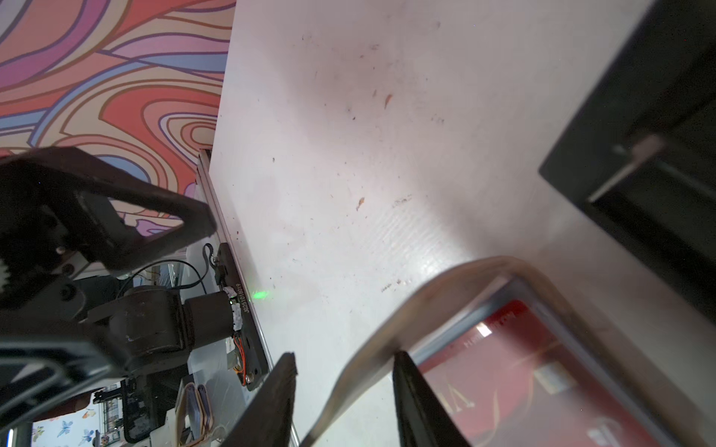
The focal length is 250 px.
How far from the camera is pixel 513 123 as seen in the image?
0.349 ft

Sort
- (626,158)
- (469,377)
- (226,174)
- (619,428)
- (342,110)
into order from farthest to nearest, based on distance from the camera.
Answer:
(226,174), (342,110), (469,377), (619,428), (626,158)

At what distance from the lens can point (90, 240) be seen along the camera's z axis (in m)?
0.130

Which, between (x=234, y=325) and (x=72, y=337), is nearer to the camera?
(x=72, y=337)

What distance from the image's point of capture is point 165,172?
1.634 feet

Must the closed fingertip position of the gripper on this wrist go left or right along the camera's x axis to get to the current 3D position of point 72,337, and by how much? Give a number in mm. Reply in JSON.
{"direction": "left", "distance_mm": 69}

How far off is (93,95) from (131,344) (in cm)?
34.9

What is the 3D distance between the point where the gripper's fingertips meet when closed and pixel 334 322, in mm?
116

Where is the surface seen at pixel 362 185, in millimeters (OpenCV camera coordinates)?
(11, -25, 174)

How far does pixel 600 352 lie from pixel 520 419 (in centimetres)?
4.3

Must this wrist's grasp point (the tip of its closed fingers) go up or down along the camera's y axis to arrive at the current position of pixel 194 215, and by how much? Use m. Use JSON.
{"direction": "up", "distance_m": 0.054}

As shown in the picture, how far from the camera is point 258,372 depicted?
31.1 centimetres

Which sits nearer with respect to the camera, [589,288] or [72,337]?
[72,337]

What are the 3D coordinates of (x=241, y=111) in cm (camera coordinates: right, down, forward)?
(-13.9, -13.9, 33.2)

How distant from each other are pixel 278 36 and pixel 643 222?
0.289 meters

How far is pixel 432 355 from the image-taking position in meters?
0.136

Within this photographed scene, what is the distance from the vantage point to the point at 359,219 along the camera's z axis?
17.8 centimetres

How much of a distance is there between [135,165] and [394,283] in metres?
0.535

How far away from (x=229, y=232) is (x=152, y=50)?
272 millimetres

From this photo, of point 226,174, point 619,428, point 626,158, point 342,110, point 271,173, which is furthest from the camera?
point 226,174

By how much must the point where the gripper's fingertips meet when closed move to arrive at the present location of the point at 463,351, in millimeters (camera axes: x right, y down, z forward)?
(59, 9, 30)

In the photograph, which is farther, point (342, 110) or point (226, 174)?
point (226, 174)

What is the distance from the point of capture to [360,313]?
18.3 centimetres

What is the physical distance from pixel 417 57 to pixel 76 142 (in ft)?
1.757

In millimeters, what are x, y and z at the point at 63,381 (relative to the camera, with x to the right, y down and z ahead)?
(-81, 42, 71)

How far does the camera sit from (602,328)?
8.9 cm

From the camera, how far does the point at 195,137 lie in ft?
1.573
